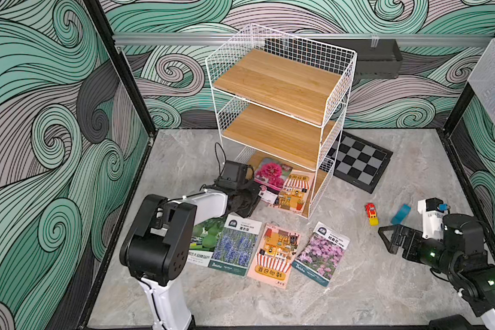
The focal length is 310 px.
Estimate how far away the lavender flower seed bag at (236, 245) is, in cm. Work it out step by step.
True size ≈ 12.2 cm
Endpoints: (216, 240), (255, 250)
Size in the image = √((255 - 216)² + (250 - 240)²) = 40 px
Depth = focal length · true size / size in the image = 310 · 12.2 / 40 = 94.5 cm
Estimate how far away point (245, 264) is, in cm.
89.0
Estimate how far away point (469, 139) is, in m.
1.144
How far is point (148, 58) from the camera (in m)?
1.048
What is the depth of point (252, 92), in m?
0.744
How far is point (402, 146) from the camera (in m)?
1.188
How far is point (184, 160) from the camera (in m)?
1.141
